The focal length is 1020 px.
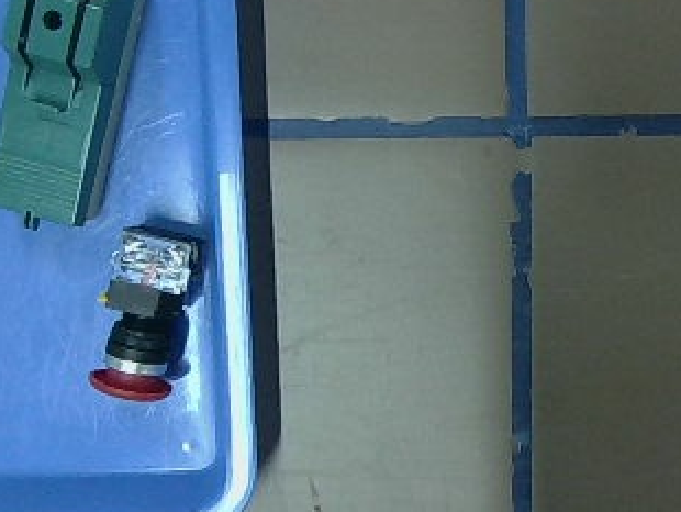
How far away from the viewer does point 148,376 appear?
19.39 inches

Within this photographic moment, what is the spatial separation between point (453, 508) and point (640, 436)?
0.10m

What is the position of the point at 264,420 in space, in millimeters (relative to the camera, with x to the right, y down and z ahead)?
(-37, 82, 520)

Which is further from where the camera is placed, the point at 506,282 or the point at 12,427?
the point at 12,427

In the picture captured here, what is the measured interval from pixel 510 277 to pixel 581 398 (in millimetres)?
70

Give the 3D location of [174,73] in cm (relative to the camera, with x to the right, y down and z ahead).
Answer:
(-7.9, -8.8, 49.7)

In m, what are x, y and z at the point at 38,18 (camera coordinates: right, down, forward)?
(-0.130, -0.103, 0.453)

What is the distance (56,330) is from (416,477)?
0.633 feet

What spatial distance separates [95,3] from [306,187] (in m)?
0.13

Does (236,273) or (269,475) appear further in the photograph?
(269,475)

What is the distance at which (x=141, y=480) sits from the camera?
1.724ft

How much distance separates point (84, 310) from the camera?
20.49 inches

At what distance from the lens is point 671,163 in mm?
478

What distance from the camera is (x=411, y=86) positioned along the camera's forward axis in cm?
48.7

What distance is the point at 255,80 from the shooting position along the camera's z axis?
495 millimetres

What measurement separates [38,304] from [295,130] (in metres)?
0.15

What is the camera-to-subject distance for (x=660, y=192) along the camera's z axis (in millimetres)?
481

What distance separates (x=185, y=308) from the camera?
511 millimetres

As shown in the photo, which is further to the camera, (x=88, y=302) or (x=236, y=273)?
(x=88, y=302)

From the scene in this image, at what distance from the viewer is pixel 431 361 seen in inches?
19.89

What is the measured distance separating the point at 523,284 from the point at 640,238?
2.41 inches
